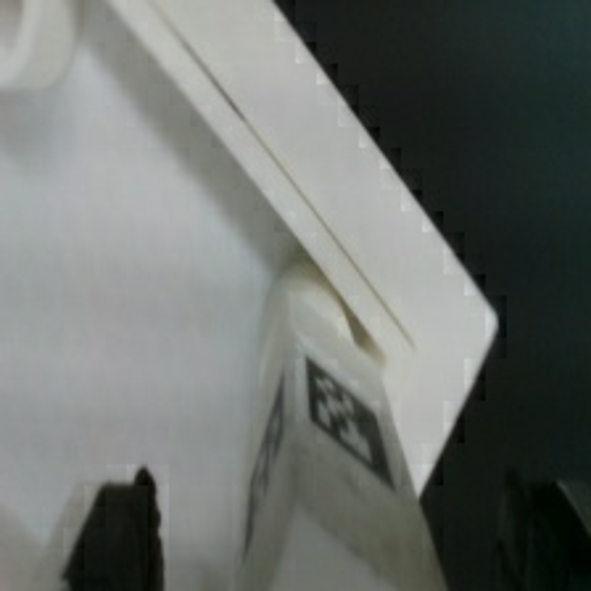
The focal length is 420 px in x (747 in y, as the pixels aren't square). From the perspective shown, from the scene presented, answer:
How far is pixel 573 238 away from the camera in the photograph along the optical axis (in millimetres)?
168

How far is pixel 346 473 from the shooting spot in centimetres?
8.0

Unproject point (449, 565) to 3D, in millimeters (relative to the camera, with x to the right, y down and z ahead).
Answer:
(67, 69, 186)

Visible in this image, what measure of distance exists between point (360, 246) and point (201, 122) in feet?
0.21

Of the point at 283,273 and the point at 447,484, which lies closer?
the point at 283,273

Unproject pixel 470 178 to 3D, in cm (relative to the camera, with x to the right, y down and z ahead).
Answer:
(6.6, -2.5, 16.2)

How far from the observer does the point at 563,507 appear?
0.239 feet

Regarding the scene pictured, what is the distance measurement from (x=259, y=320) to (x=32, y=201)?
0.279ft

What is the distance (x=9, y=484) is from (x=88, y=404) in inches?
1.50

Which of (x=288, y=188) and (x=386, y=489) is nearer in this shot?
(x=386, y=489)

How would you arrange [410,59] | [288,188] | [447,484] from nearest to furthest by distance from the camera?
[288,188] < [410,59] < [447,484]

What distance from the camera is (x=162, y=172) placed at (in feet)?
0.50

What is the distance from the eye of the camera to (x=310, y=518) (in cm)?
6.5

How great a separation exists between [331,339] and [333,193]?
2.6cm

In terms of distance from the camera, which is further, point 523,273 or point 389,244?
point 523,273

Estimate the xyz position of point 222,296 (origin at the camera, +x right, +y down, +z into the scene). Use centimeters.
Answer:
(-3.0, 0.1, 16.0)

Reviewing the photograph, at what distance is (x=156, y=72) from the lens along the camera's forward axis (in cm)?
14.7

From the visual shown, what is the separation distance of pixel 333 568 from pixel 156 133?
11.6cm

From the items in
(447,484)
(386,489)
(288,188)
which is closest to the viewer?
(386,489)

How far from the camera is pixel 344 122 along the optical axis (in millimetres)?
127

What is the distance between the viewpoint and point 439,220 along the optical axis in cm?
16.3

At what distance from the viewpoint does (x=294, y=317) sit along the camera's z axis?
11.9 centimetres

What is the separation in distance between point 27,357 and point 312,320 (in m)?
0.11
